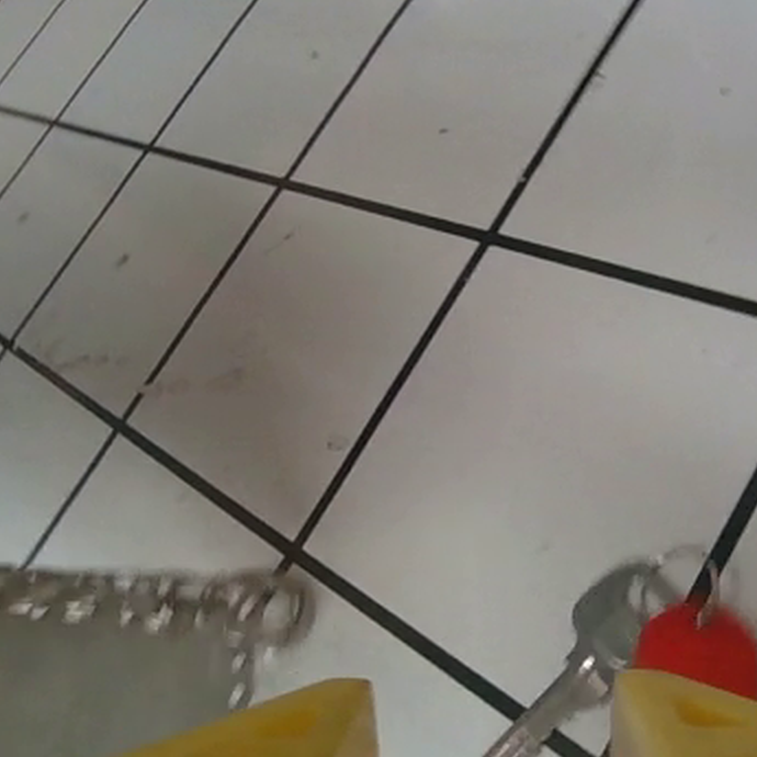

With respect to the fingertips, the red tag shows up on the right side of the frame.
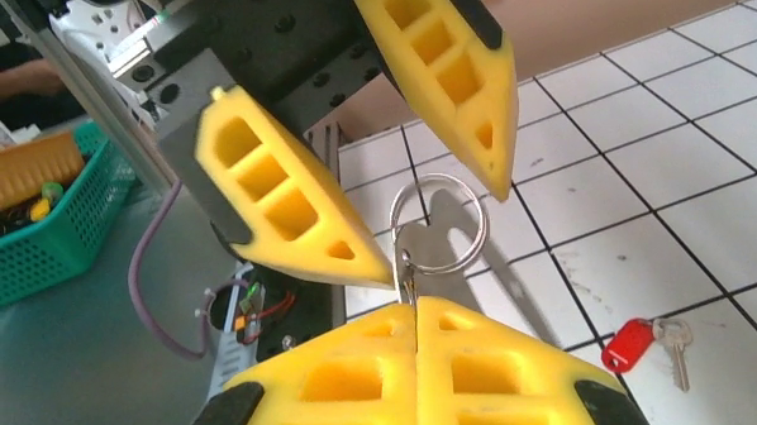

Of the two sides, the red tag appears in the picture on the right.
